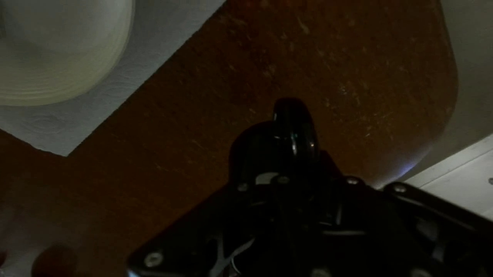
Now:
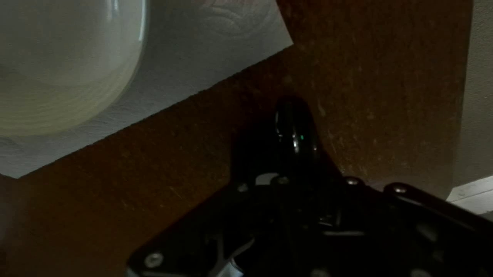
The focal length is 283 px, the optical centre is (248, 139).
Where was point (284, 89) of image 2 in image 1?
[265, 13]
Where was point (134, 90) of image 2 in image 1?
[140, 45]
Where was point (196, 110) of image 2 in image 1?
[195, 53]
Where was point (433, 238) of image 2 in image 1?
on the gripper
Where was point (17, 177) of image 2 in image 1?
[66, 155]
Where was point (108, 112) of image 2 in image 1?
[123, 72]
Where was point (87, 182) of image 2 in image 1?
[122, 149]
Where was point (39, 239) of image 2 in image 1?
[95, 218]
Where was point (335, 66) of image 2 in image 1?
out of view
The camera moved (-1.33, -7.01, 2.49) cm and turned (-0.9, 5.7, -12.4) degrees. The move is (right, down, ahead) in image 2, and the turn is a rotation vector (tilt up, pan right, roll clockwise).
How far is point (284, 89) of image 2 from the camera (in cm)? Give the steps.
Same point in image 1: (265, 13)
Lens distortion: small
With the camera's turn undone = (265, 13) rotated by (0.9, -5.7, 12.4) degrees = (264, 12)
Parallax in y = 12 − 89 = -77 px
Pixels from centre = 12 − 139 = -127 px
Depth = (focal length × move down − pixels from centre × move ahead) ÷ parallax = (283 × (-7.01) − (-127) × 2.49) ÷ (-77) = (-1983.83 − (-316.23)) ÷ (-77) = -1667.6 ÷ (-77) = 21.7 cm
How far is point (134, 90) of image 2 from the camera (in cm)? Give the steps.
Same point in image 1: (140, 45)
Lens distortion: small
With the camera's turn undone = (140, 45) rotated by (0.9, -5.7, 12.4) degrees = (131, 11)
Parallax in y = 11 − 90 = -79 px
Pixels from centre = 11 − 139 = -128 px
Depth = (focal length × move down − pixels from centre × move ahead) ÷ parallax = (283 × (-7.01) − (-128) × 2.49) ÷ (-79) = (-1983.83 − (-318.72)) ÷ (-79) = -1665.11 ÷ (-79) = 21.1 cm
